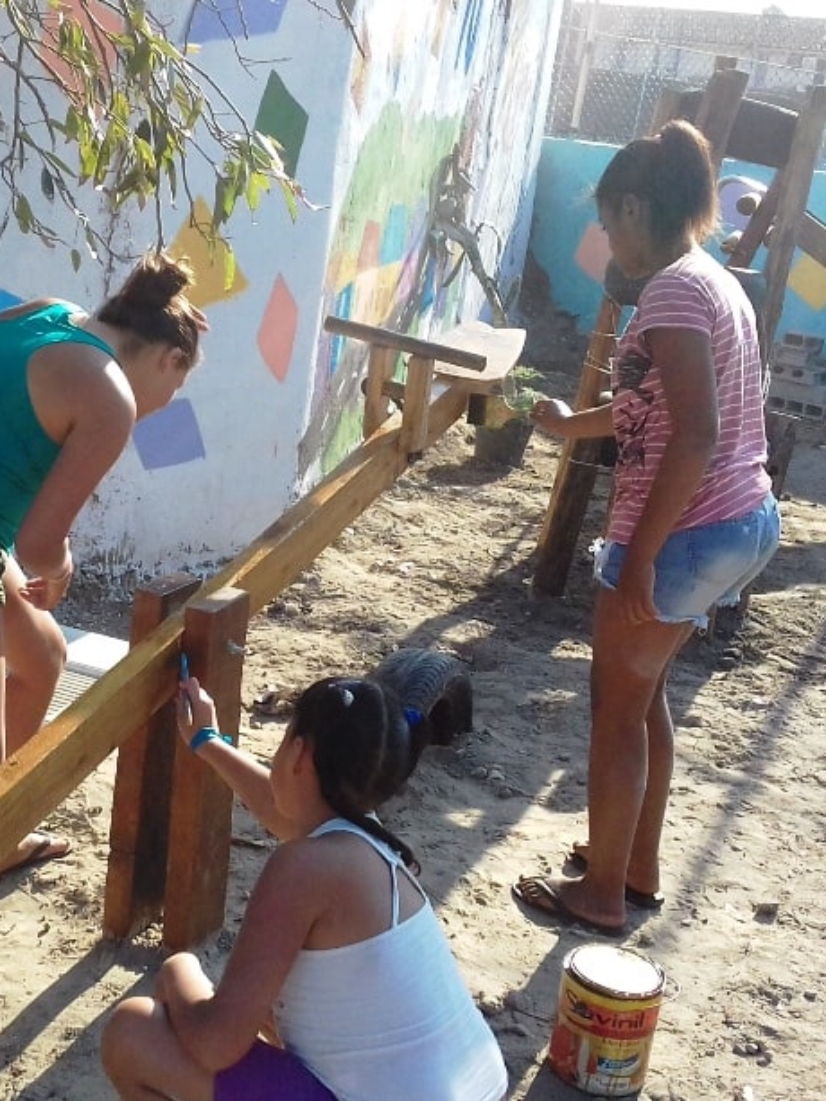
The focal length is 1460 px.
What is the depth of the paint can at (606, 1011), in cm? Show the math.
Edge pixels: (618, 946), (589, 1094)
True size ≈ 30.7 cm
Size in the image = √((618 - 589)² + (1094 - 946)²) = 151 px
Distance = focal length · true size / size in the image = 1460 · 30.7 / 151 = 296.8 cm
